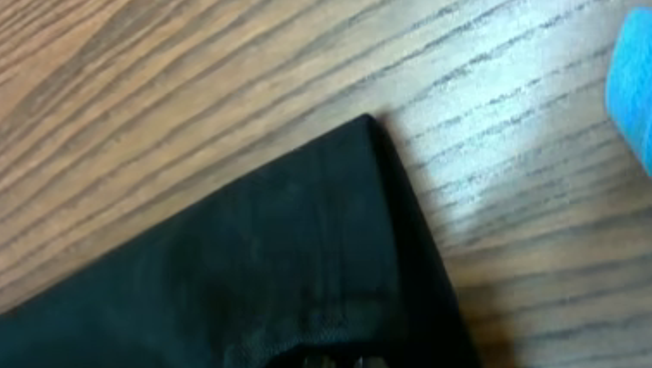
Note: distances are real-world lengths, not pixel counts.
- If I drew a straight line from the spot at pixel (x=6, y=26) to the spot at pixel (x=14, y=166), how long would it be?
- 56 mm.
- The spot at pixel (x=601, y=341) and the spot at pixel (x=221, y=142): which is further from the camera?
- The spot at pixel (x=221, y=142).
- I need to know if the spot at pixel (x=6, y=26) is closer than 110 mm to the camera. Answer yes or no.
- No.
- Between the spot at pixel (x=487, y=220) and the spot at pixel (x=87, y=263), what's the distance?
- 158 mm.
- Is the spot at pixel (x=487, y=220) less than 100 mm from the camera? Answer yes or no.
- No.
